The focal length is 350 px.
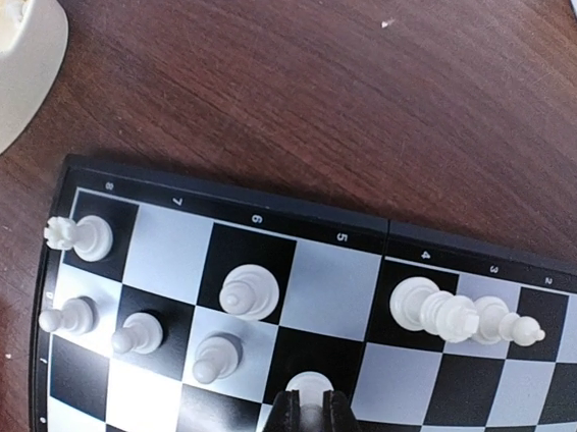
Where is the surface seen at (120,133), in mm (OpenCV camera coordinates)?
(-80, -39, 149)

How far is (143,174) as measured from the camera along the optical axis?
12.9cm

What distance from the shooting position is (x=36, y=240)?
0.470 feet

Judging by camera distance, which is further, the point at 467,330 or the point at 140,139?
the point at 140,139

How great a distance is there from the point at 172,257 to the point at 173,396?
0.181ft

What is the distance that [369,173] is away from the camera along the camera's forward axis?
0.14 meters

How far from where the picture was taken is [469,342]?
0.12 metres

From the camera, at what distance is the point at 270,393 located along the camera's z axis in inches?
4.60

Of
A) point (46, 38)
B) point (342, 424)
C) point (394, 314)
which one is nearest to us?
point (342, 424)

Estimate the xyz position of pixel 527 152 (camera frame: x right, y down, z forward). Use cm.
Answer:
(12.1, -3.3, 14.5)

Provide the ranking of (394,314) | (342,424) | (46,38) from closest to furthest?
1. (342,424)
2. (394,314)
3. (46,38)

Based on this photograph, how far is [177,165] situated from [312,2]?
108 millimetres

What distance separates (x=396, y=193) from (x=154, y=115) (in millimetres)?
115

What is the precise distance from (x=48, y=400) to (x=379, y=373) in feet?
0.48

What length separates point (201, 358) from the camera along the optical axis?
0.352ft

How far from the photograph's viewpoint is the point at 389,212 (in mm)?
142

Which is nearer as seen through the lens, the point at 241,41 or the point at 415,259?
the point at 415,259

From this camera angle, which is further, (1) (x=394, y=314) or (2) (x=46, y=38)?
(2) (x=46, y=38)

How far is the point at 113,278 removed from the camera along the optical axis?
0.12 m

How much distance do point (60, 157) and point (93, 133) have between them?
22 mm

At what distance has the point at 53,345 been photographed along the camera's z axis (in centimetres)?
12.0

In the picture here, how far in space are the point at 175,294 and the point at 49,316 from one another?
0.05m

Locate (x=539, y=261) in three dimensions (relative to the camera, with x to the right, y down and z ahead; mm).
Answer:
(109, 19, 122)
